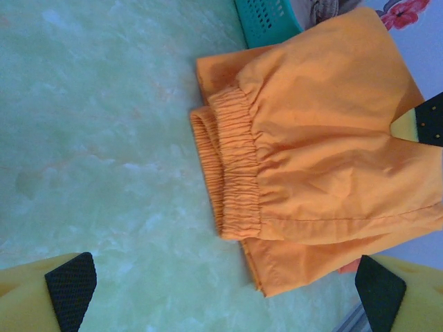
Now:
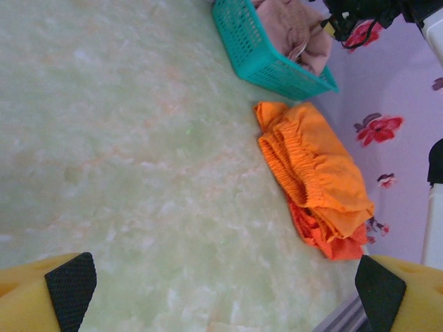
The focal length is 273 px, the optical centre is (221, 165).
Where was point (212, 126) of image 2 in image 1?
hidden
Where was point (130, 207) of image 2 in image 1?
[105, 223]
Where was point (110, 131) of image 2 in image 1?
[86, 123]
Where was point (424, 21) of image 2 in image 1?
out of view
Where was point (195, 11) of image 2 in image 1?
out of view
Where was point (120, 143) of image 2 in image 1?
[97, 139]
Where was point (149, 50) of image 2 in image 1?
[147, 17]
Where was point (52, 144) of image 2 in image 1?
[1, 141]
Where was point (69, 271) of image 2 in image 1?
on the gripper
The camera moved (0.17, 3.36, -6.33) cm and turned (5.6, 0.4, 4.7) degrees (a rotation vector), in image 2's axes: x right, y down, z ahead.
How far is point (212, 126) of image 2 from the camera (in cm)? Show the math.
Match in image 1: hidden, so can't triangulate
Estimated depth ≈ 43.5 cm
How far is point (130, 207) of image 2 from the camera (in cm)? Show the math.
Match in image 1: (105, 223)
Lens distortion: small
With the camera's turn undone = (105, 223) rotated by (-5.6, -0.4, -4.7) degrees = (106, 262)
Shift in y = 262 - 207 = 55 px
Pixels from centre = 262 - 165 = 97 px
Depth = (focal length * move down - pixels from centre * move ahead) / shift = (273 * 3.36 - 97 * (-6.33)) / 55 = (917.28 - (-614.01)) / 55 = 1531.29 / 55 = 27.8 cm
